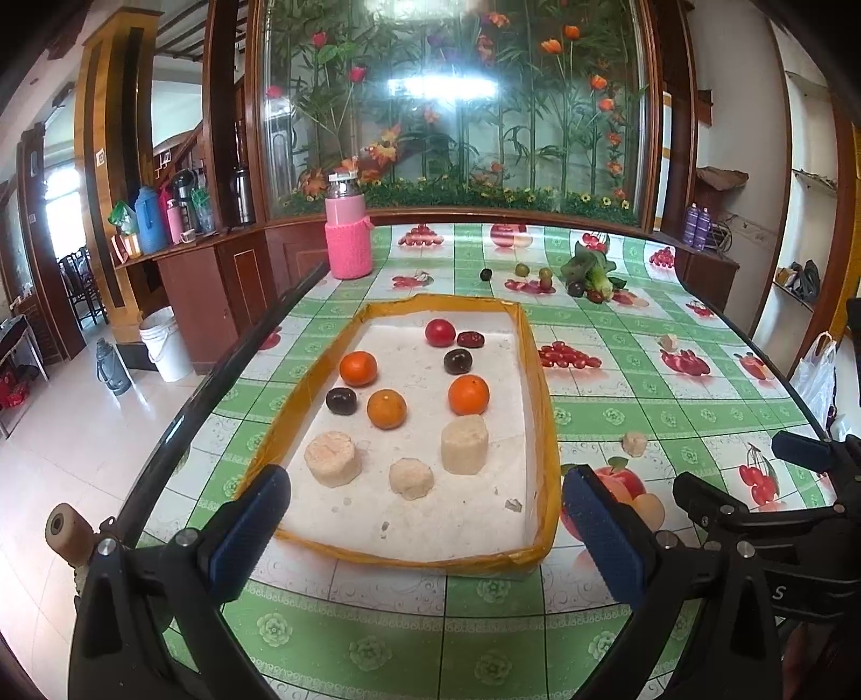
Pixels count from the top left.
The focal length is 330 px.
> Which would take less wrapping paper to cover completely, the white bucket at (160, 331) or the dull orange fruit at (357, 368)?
The dull orange fruit
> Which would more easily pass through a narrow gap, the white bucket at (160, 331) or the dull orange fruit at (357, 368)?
The dull orange fruit
